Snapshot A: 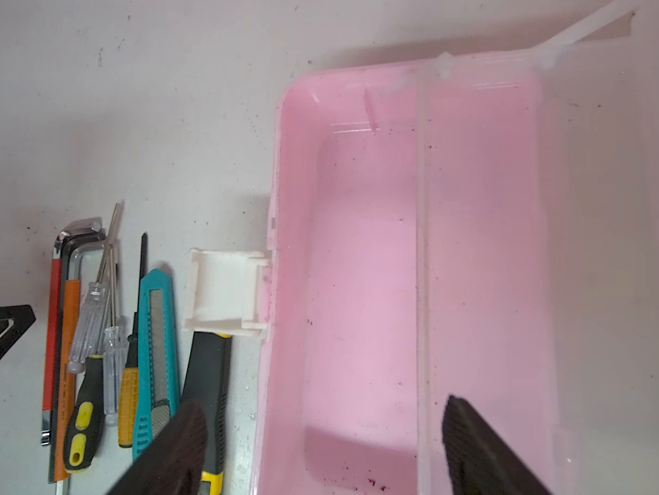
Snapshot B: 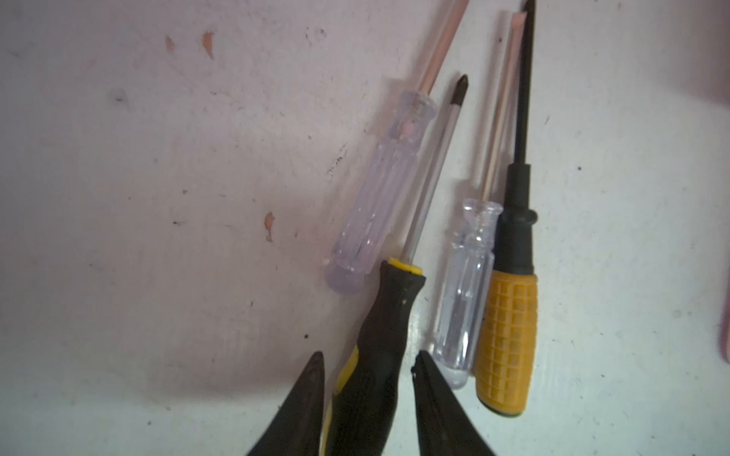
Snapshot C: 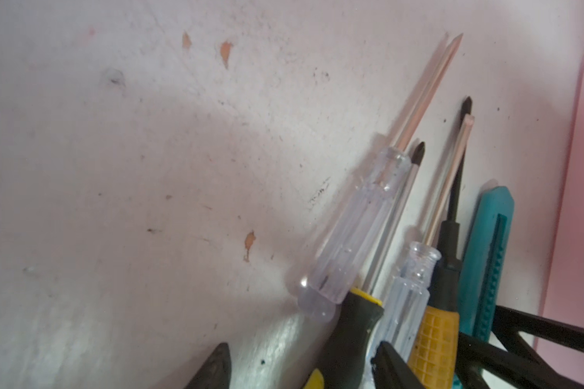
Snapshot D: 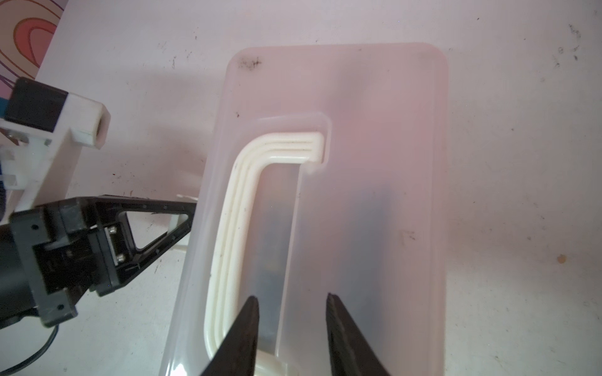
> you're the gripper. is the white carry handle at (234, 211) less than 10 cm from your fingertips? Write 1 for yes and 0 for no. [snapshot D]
1
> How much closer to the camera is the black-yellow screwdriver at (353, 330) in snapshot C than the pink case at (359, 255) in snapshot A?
16.8 cm
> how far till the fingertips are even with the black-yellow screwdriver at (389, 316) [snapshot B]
roughly 1.1 cm
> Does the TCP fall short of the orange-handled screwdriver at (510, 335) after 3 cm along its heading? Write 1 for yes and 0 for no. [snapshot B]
0
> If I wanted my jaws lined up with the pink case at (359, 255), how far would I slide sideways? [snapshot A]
right by 3.4 cm
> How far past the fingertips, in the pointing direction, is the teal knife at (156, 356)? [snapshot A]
roughly 15.9 cm
